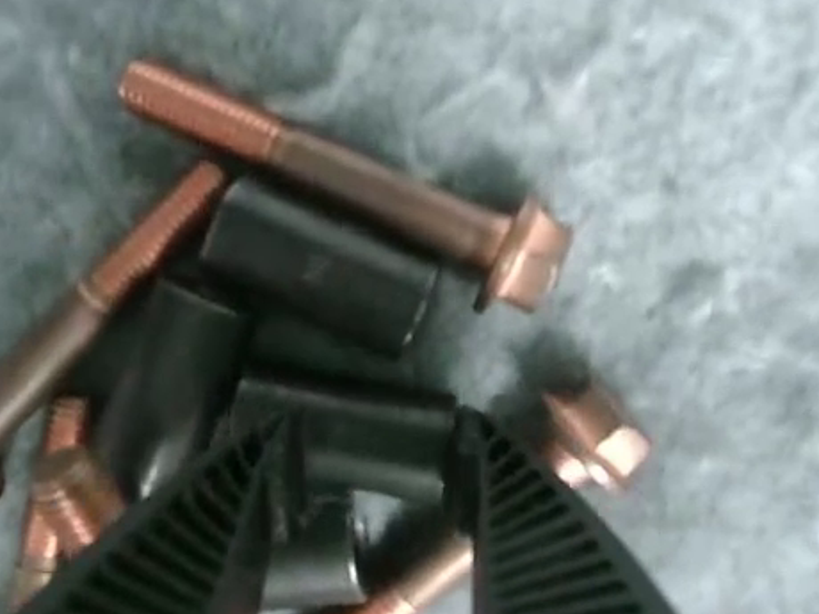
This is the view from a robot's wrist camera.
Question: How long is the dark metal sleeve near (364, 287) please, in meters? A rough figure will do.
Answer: 0.03

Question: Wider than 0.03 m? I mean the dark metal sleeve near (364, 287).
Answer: nope

